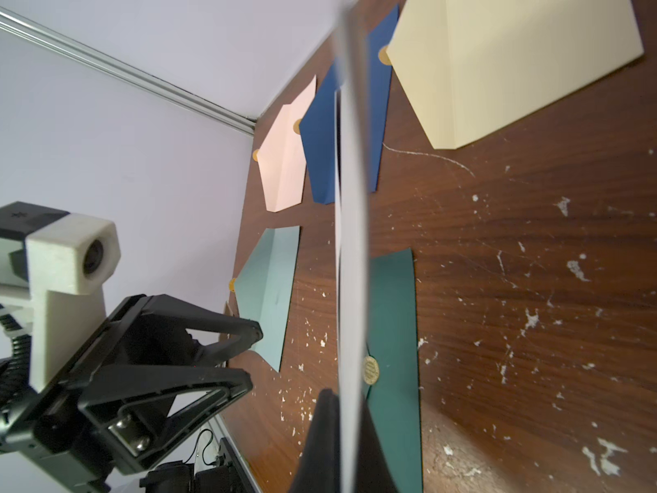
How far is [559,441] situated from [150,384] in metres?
0.23

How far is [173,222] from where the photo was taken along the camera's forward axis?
2.443ft

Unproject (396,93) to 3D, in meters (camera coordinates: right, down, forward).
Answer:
(0.085, -0.177, 0.341)

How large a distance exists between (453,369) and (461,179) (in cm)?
15.4

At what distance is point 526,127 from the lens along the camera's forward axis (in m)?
0.21

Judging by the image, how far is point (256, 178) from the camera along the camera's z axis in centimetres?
78.2

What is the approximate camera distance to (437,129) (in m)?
0.27

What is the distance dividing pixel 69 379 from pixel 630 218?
32.7 cm

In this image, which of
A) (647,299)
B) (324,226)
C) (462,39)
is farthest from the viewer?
(324,226)

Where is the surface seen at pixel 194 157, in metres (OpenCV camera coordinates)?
(-0.385, -0.240, 0.789)

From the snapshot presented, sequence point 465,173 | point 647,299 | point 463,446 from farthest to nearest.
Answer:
point 465,173 > point 463,446 > point 647,299

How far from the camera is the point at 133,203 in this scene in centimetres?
70.0

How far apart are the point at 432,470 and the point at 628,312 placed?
0.544 feet

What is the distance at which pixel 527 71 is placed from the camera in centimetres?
22.2

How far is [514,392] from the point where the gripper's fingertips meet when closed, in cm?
15.3

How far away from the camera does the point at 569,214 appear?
0.584 feet

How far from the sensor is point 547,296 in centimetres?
17.8

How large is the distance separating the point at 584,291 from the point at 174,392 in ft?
0.81

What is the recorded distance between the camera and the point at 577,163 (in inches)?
7.12

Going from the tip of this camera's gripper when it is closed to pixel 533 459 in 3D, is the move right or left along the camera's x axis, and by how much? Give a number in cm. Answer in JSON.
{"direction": "right", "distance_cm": 12.2}

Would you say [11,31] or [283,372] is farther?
[11,31]

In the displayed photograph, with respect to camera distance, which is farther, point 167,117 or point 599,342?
point 167,117

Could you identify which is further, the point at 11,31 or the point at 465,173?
the point at 11,31

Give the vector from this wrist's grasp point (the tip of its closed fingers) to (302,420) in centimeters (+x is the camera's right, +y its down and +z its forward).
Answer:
(-3.5, 16.4, 26.9)

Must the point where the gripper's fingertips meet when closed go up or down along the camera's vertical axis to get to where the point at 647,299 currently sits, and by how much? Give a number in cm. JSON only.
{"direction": "up", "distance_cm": 2.5}

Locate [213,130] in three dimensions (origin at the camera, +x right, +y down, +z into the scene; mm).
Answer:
(-345, -326, 823)

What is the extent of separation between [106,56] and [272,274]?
2.152 ft
